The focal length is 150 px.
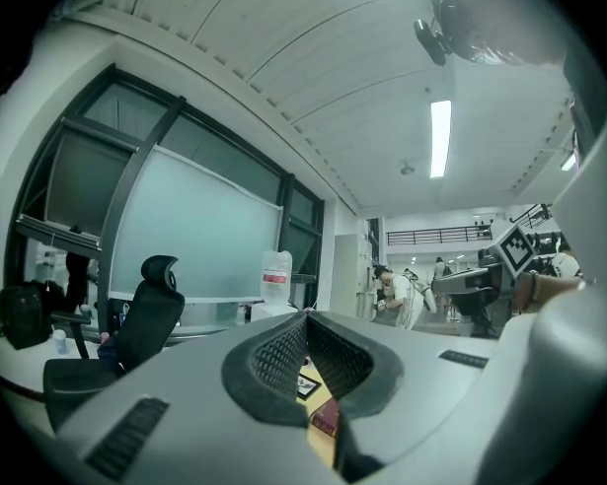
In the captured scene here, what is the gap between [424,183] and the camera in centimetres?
217.1

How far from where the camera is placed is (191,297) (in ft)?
3.574

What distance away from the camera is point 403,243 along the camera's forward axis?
269.36 inches

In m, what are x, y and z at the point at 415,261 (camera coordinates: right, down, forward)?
(5.696, 0.988, 6.617)

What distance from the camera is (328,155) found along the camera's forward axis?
200.9cm

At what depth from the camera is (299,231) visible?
2322 millimetres

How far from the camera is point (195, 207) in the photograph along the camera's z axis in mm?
1152

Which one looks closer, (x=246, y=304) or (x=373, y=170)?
(x=246, y=304)

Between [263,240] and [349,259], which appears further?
[349,259]

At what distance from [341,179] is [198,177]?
2.239 m

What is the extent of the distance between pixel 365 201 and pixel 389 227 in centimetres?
512.2

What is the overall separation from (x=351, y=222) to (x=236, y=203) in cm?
251.4

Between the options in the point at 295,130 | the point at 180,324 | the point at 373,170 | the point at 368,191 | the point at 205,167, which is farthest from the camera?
the point at 368,191

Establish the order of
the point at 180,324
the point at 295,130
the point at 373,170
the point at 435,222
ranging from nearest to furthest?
the point at 180,324, the point at 295,130, the point at 373,170, the point at 435,222

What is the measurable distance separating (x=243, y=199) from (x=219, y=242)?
1.770 feet

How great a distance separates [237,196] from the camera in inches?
58.77

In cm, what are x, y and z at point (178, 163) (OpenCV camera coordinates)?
(-110.6, -70.5, 99.3)

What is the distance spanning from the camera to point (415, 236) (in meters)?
6.598

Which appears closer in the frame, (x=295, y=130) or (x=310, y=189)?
(x=295, y=130)

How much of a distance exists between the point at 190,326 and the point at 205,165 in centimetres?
164.0

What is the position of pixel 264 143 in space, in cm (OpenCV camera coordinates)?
(-46.2, -117.1, 153.9)

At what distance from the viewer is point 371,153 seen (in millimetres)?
1834

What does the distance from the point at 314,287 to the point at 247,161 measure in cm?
214.1
